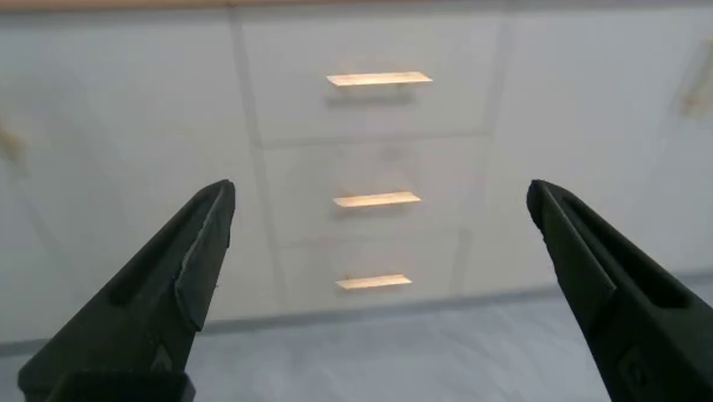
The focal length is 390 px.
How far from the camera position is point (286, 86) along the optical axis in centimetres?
58.3

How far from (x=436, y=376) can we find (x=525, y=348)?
23.1 centimetres

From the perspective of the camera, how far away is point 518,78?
0.63 m

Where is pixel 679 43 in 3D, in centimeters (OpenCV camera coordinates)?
(52.4, -25.6, 63.5)

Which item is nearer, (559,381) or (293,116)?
(293,116)

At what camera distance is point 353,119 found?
24.80 inches

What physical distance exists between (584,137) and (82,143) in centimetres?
84.8

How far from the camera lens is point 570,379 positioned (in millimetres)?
871

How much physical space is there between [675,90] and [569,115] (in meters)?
0.19

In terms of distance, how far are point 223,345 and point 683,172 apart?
3.549ft

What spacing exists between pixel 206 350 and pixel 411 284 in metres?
0.51

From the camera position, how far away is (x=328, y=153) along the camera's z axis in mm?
657

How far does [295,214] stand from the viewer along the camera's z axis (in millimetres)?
719

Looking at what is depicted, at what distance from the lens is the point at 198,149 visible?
0.62 m

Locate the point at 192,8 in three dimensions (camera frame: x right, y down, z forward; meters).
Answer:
(-0.213, -0.249, 0.505)

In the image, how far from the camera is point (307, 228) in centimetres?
74.1

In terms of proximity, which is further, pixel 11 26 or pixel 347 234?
pixel 347 234

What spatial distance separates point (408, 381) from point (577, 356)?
0.41m

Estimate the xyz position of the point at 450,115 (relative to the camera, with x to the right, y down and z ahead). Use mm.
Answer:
(154, -142, 650)

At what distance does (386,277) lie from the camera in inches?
33.34
